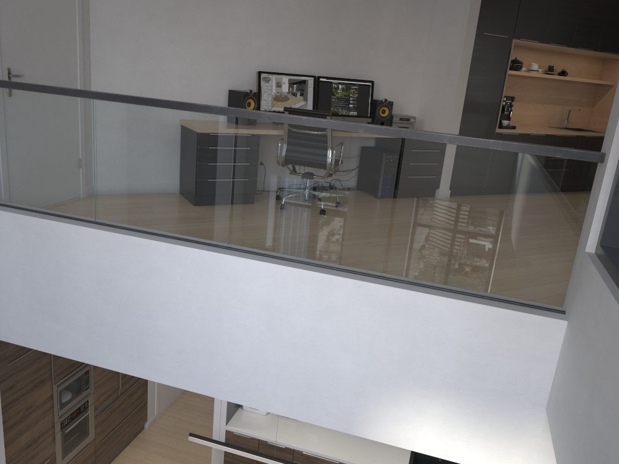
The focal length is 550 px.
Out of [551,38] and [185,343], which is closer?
[185,343]

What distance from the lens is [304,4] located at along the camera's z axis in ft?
19.0

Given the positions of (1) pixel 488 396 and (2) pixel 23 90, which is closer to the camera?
(1) pixel 488 396

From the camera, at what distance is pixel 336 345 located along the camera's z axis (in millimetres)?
3426

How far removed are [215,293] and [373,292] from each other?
1.04 m

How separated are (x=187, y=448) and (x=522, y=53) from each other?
6.76 meters

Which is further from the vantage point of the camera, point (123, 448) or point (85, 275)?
point (123, 448)

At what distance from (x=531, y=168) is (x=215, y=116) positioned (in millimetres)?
1843

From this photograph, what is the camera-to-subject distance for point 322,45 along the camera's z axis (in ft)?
19.8

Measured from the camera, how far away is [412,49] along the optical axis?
21.6 feet

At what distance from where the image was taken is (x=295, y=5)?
5.74 meters

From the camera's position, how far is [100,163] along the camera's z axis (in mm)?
3701

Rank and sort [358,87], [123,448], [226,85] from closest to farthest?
[226,85] → [358,87] → [123,448]

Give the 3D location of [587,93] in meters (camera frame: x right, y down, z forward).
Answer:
(4.15, -2.07, 8.29)

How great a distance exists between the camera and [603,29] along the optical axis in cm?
718

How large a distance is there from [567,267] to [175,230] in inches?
94.1

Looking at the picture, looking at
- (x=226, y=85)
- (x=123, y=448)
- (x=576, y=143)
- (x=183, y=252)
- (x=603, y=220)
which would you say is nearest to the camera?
(x=603, y=220)

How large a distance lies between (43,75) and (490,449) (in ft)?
14.1

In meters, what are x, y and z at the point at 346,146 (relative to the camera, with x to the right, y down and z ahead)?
(0.21, -0.50, 3.20)

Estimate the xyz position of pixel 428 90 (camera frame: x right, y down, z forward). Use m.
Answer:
(1.44, -1.72, 6.73)

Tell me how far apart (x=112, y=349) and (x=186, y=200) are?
1266 millimetres

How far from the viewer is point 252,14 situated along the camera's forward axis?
5.56 meters

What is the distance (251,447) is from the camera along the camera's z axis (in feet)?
19.9
